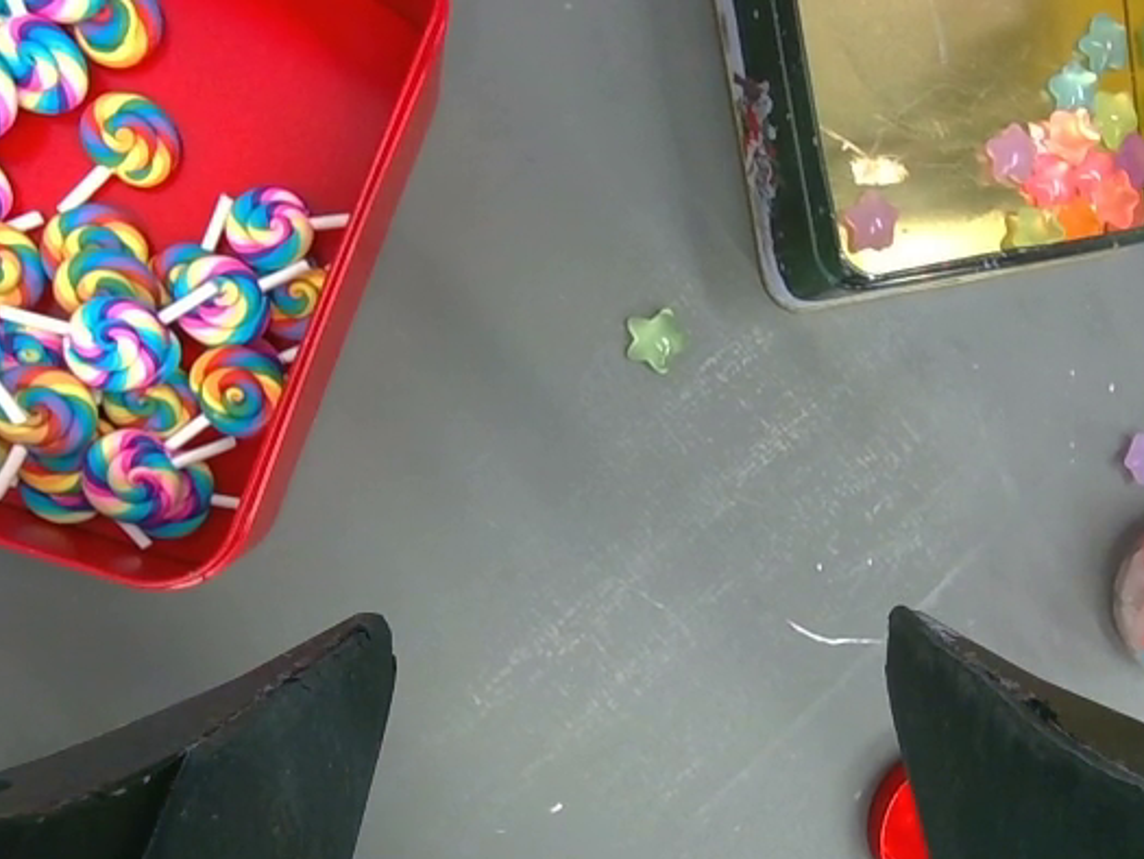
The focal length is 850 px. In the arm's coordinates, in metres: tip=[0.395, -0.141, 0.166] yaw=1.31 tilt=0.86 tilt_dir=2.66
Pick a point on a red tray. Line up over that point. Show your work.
Red tray: at (301, 97)
Going straight down, the gripper lands at: (534, 565)
Error right in the picture ≈ -0.072 m
Error up in the picture ≈ 0.146 m
Picture right, in the arm's axes = (cos(yaw), sin(yaw)) = (cos(1.31), sin(1.31)) = (0.258, 0.966)
Picture up, in the arm's axes = (-sin(yaw), cos(yaw)) = (-0.966, 0.258)
Move = error right × picture right + error up × picture up = -0.072 × (0.258, 0.966) + 0.146 × (-0.966, 0.258) = (-0.160, -0.032) m
Target = tip + move = (0.395, -0.141) + (-0.160, -0.032) = (0.235, -0.173) m
Length of the move = √((-0.160)² + (-0.032)²) = 0.163 m
Lined up before moving (within 0.02 m)? 0.163 ≥ 0.02, so no
